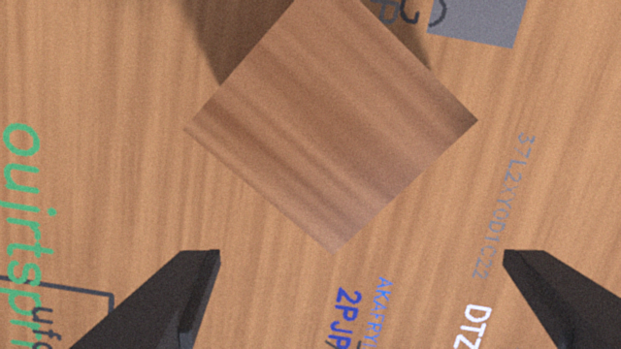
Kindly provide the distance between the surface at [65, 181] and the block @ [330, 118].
9.9 centimetres.
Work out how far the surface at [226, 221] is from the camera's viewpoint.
16.8 centimetres.
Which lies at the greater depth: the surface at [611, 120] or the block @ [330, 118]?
The surface at [611, 120].
